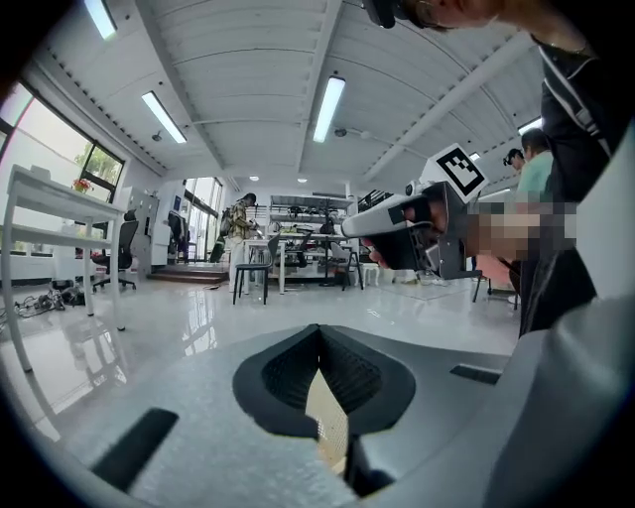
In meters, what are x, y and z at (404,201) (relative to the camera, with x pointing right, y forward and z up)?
(0.099, 0.151, 0.056)

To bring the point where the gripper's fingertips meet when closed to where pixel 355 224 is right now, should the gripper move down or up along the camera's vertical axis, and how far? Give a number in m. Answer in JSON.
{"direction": "up", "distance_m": 0.085}

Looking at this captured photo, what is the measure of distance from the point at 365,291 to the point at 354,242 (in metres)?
1.573

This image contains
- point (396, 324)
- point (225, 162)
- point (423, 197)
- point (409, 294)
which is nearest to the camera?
point (423, 197)

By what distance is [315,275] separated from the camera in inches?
122.49

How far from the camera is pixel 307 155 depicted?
316.3 cm

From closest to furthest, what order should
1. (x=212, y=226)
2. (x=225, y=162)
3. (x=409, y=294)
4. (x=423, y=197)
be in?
(x=423, y=197) < (x=409, y=294) < (x=225, y=162) < (x=212, y=226)

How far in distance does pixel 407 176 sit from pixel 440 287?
325.8cm

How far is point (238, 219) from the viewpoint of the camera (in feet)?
6.705

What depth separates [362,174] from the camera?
3.894 metres

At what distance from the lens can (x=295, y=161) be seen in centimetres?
337.8

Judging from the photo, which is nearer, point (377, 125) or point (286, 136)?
point (377, 125)

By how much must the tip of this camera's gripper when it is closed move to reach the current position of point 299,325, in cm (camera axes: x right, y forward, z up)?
(-13.8, 94.5, -51.2)

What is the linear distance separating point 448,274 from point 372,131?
332.8 centimetres

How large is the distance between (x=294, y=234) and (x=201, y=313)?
2159mm

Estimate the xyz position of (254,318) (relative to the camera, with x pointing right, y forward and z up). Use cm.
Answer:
(-51.7, 113.7, -56.9)

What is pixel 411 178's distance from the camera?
3787 mm

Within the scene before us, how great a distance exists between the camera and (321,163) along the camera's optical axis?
3.469m

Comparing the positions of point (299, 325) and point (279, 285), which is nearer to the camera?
point (299, 325)

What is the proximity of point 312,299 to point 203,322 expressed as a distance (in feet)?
4.058

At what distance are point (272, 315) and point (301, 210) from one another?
2.364 m

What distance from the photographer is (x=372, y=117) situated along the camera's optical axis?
1999 millimetres

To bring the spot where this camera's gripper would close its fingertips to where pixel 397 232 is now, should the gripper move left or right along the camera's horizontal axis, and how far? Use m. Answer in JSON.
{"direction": "right", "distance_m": 0.094}

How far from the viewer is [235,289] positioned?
4.899 ft

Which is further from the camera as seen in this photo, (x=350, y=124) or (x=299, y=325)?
(x=350, y=124)

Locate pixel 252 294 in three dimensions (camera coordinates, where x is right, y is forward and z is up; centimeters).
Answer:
(-91.2, 200.1, -61.8)

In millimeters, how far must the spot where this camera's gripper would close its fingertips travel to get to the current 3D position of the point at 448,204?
171
